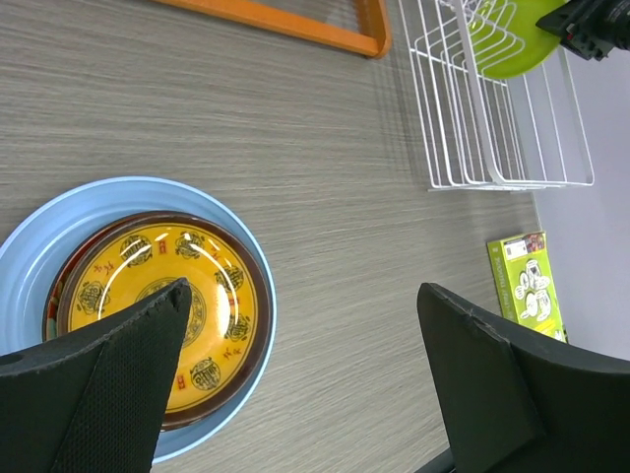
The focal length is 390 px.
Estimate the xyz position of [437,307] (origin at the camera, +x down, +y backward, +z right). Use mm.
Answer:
(22, -125, 39)

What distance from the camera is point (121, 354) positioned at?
0.09 meters

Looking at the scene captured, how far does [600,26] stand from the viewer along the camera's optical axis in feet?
1.63

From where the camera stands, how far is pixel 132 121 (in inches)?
12.27

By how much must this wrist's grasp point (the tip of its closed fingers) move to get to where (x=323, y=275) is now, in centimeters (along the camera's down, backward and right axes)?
(2.0, -25.2, 1.1)

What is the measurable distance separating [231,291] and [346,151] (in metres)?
0.22

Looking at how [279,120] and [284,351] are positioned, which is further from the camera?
[279,120]

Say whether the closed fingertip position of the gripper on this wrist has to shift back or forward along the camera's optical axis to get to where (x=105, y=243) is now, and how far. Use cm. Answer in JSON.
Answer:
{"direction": "forward", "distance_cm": 11.5}

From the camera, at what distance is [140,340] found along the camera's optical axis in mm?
102

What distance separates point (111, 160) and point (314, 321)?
23.0cm

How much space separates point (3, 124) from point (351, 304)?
1.088ft

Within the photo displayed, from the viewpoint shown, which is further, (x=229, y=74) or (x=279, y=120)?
(x=279, y=120)

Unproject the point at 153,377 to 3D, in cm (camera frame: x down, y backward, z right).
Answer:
(4.0, -11.1, -4.7)

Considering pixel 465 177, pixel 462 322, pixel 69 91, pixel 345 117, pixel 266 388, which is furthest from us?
pixel 465 177

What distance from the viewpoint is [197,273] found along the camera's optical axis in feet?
1.00

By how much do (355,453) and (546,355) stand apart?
370mm

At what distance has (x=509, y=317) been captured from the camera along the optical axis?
22.95 inches

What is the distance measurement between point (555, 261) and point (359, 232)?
56.3 cm

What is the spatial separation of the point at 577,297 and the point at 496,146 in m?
0.36

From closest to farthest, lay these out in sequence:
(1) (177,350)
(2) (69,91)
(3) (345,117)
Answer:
1. (1) (177,350)
2. (2) (69,91)
3. (3) (345,117)

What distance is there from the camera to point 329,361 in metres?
0.39

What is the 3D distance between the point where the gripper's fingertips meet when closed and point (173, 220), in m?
0.18

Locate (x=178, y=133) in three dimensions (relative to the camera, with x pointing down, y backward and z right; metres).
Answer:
(-0.091, -0.334, -0.119)

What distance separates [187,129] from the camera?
339 millimetres

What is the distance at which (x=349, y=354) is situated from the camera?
1.327ft

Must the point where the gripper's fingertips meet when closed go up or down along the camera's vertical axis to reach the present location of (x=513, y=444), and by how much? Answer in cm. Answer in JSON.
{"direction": "down", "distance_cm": 2.5}
